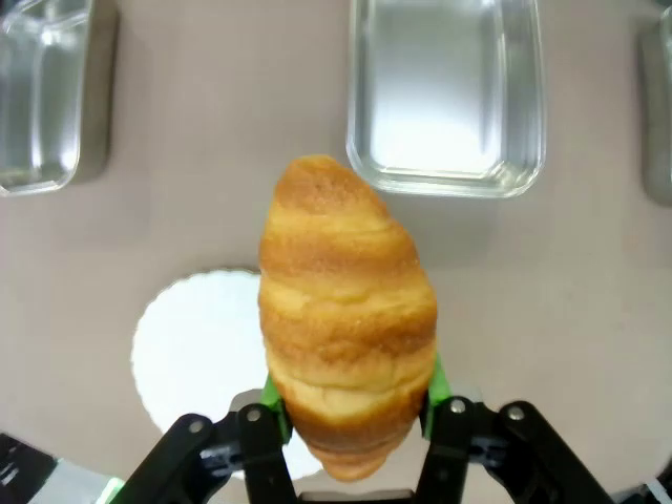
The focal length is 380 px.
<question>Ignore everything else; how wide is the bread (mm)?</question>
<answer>51</answer>
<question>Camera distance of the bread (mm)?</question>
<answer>99</answer>
